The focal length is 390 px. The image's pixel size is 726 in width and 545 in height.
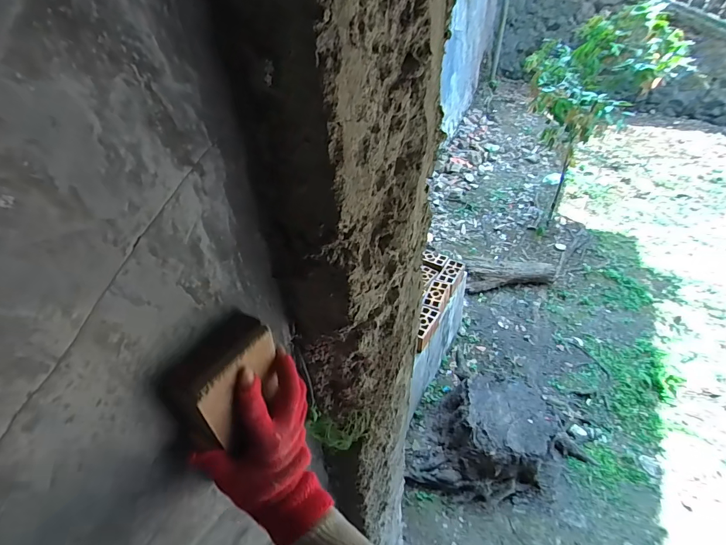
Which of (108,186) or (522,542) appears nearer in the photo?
(108,186)

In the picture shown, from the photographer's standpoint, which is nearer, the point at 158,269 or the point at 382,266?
the point at 158,269

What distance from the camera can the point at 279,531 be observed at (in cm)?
36.3

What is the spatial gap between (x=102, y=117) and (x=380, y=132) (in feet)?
0.656

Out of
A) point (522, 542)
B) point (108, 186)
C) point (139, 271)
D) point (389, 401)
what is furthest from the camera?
point (522, 542)

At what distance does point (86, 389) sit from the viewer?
0.863 ft

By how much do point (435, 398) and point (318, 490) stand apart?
7.667 ft

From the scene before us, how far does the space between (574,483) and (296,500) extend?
2600mm

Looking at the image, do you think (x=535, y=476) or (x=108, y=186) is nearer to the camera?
(x=108, y=186)

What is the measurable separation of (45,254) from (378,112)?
0.247 metres

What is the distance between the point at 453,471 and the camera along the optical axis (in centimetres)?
225.5

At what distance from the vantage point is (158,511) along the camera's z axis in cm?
36.2

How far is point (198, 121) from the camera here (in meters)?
0.275

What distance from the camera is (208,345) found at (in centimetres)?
35.5

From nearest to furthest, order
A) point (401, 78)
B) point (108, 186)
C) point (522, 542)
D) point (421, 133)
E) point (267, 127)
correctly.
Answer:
point (108, 186), point (267, 127), point (401, 78), point (421, 133), point (522, 542)

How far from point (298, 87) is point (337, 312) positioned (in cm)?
22.2

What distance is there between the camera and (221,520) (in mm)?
461

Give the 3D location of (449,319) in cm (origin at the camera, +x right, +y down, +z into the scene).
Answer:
(61.7, 33.5, 273.8)

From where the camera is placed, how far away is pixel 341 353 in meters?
0.492

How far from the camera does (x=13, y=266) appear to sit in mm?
205

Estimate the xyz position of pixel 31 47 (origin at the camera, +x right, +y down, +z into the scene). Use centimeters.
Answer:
(-16.0, -10.9, 18.7)

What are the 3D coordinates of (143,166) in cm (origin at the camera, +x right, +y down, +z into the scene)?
(-14.3, -6.9, 25.1)

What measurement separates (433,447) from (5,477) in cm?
240.1
